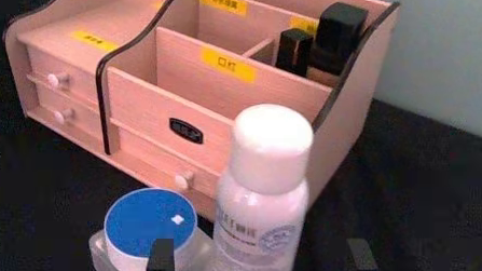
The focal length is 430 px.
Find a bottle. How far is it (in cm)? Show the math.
Position in the image: (256, 227)
Endpoints: (215, 219), (302, 225)
Span in the image = sqrt((302 - 215)**2 + (225 - 219)**2) = 87 px
Actual span ~ 4.2 cm
Depth = focal length * actual span / span in the image = 430 * 4.2 / 87 = 20.8 cm
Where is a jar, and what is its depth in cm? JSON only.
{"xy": [148, 231], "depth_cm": 24.3}
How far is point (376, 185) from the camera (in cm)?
36.8
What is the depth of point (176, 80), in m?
0.37
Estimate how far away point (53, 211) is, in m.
0.32
